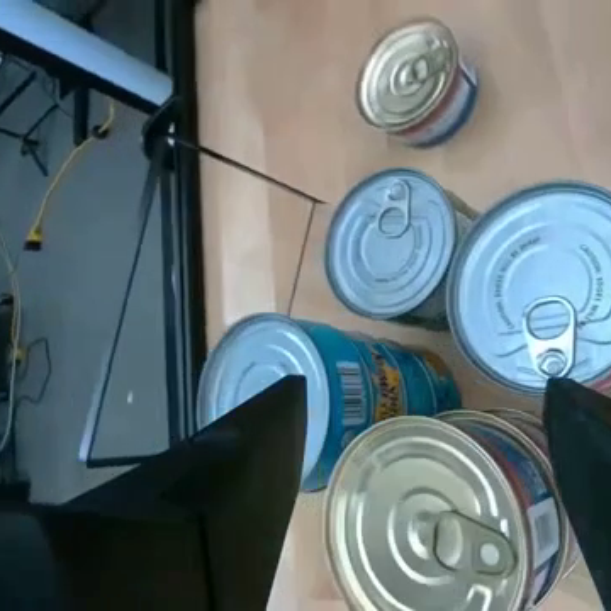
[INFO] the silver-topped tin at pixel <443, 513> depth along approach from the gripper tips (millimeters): 59
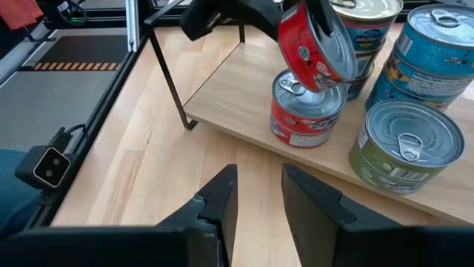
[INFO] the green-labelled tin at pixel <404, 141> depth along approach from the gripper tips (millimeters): 119
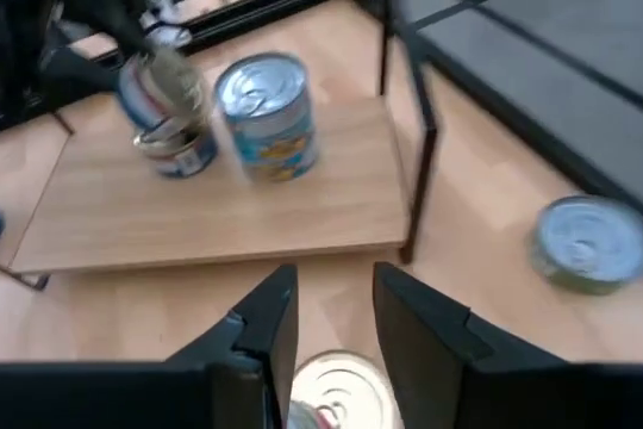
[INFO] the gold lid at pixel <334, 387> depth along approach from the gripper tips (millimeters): 129
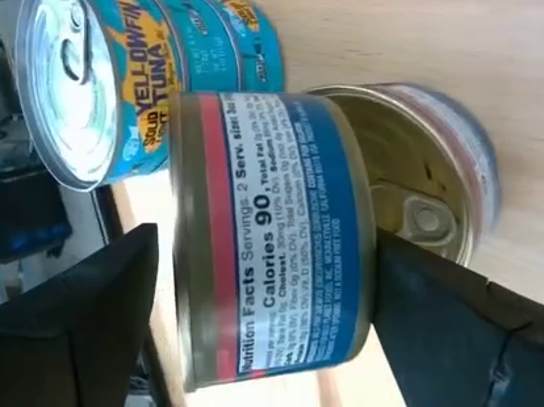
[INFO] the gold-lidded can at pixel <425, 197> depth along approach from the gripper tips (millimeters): 21
